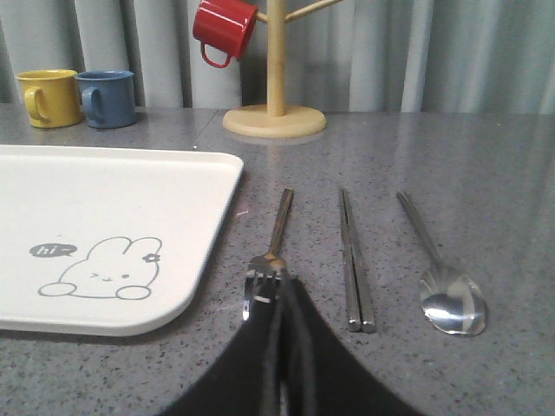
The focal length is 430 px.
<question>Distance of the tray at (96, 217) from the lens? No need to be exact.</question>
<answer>14 inches</answer>
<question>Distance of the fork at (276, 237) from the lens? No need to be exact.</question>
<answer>12 inches</answer>
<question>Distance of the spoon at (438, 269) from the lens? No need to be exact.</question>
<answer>11 inches</answer>
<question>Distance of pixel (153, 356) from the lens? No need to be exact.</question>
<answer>8 inches</answer>
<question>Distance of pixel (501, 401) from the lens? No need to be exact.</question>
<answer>8 inches</answer>
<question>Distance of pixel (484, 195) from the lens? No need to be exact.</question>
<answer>15 inches</answer>
